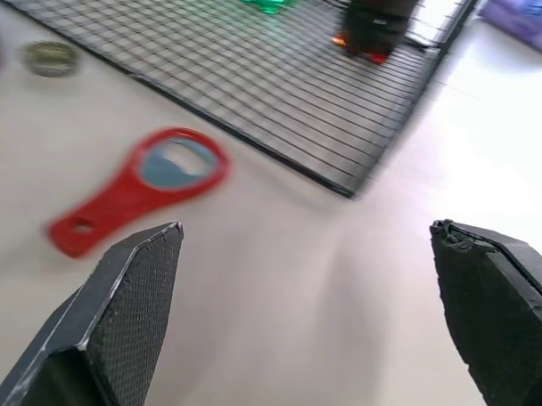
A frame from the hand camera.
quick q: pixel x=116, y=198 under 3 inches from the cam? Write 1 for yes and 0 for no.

0

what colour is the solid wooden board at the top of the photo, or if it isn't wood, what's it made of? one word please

wire

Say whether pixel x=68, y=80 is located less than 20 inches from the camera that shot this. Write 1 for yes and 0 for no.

1

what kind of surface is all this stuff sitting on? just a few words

a smooth, pale tabletop

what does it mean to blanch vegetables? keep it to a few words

boil briefly, then chill in ice water

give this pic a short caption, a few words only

gripper over a cluttered white table

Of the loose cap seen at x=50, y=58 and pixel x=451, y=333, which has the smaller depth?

pixel x=451, y=333

